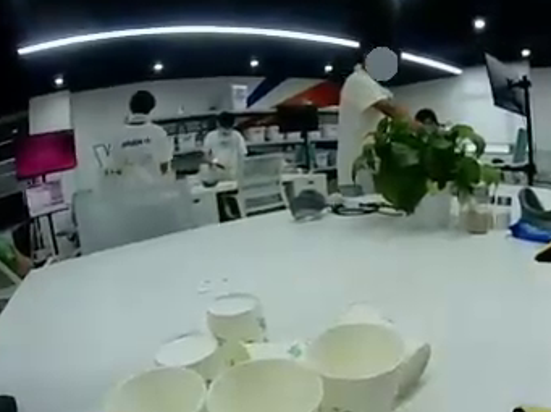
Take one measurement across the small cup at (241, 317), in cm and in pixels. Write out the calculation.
Real size: about 5.3 cm
Edge pixels: (207, 317), (262, 317)
Size in pixels = 262 - 207 = 55 px
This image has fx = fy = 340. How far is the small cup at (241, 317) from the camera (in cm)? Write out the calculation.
Distance = focal length * real size / size in pixels = 340 * 5.3 / 55 = 32.8 cm
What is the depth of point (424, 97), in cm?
590.6
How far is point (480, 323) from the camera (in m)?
0.408
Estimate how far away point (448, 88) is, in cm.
545.1
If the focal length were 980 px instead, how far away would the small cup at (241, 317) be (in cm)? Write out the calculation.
Distance = focal length * real size / size in pixels = 980 * 5.3 / 55 = 94.4 cm
